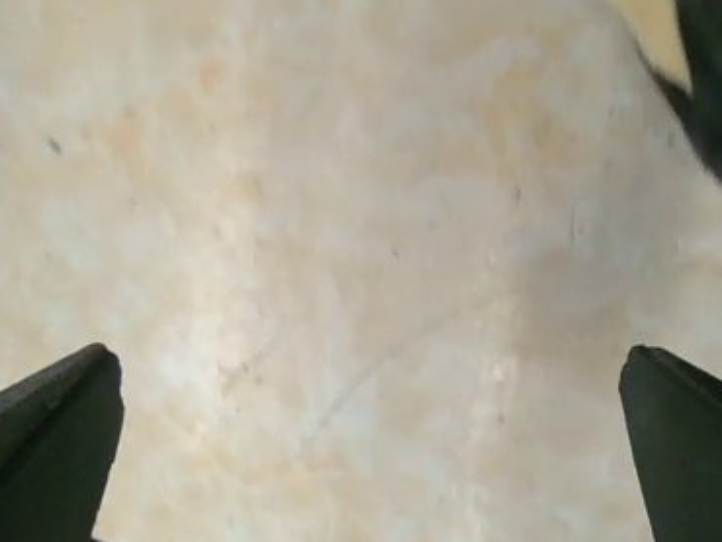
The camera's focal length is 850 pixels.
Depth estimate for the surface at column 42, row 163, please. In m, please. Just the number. 0.373
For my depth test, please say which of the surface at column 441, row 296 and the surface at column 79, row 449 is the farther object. surface at column 441, row 296
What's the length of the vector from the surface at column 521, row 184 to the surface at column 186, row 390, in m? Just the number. 0.163
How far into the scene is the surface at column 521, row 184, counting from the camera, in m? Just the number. 0.297
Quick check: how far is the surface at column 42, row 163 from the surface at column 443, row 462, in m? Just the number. 0.214
